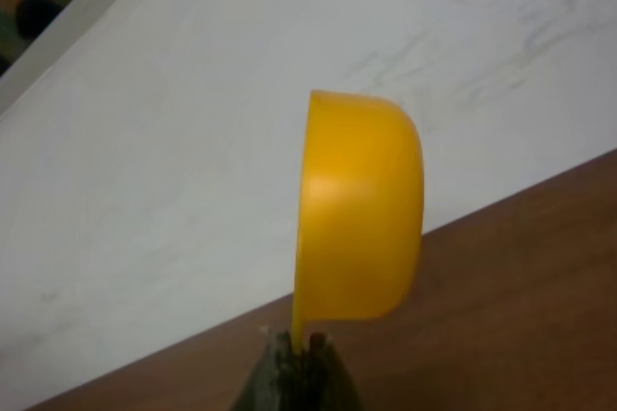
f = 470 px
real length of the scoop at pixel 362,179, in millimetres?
50 millimetres.
